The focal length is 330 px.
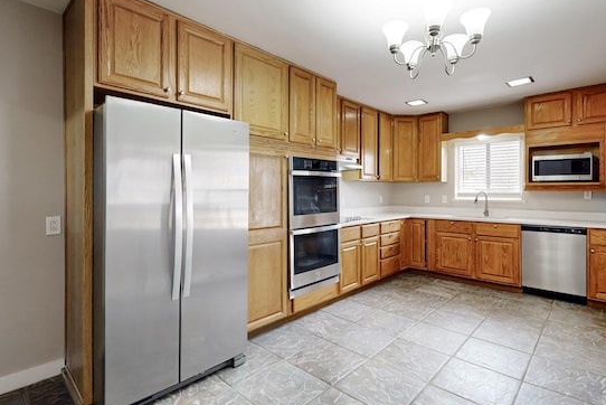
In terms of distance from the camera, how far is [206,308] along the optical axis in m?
2.27

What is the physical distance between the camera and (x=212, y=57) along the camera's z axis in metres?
2.51

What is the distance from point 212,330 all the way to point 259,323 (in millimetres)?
658

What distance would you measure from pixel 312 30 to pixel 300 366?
97.0 inches

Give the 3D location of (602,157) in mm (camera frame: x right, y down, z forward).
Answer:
(3316, -502, 3502)

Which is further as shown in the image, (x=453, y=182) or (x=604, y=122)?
(x=453, y=182)

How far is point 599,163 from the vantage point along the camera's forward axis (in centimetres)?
354

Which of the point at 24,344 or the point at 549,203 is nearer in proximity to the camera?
the point at 24,344

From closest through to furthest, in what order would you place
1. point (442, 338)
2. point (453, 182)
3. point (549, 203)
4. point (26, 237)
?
1. point (26, 237)
2. point (442, 338)
3. point (549, 203)
4. point (453, 182)

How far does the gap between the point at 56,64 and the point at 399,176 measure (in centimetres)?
427

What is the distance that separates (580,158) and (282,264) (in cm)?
354

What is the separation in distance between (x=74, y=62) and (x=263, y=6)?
123 cm

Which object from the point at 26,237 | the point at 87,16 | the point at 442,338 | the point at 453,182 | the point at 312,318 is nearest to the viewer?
the point at 87,16

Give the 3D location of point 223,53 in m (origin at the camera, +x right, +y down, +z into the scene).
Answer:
(-0.61, -1.15, 2.57)

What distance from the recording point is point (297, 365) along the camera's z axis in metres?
2.46

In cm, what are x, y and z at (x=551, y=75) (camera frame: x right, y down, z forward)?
(254, -129, 322)

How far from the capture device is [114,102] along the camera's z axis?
1.84 metres

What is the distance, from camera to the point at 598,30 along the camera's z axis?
2.33m

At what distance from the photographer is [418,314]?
11.0 ft

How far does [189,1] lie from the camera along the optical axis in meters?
2.16

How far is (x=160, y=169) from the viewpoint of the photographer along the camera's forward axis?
2.01 metres

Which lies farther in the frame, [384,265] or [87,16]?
[384,265]

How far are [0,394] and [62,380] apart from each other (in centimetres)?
30
